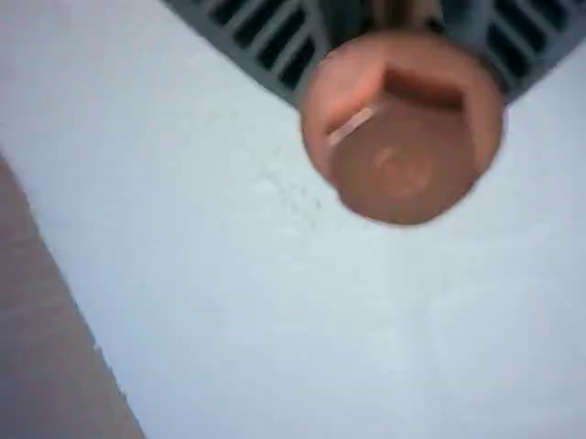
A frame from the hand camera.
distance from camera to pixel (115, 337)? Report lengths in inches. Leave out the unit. 9
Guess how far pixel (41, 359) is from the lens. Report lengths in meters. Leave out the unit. 0.22
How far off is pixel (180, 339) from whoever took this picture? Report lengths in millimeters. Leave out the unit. 242
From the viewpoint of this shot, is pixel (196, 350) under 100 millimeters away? No.
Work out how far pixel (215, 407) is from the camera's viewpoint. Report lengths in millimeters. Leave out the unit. 238
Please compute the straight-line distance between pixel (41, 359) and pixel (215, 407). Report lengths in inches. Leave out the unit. 4
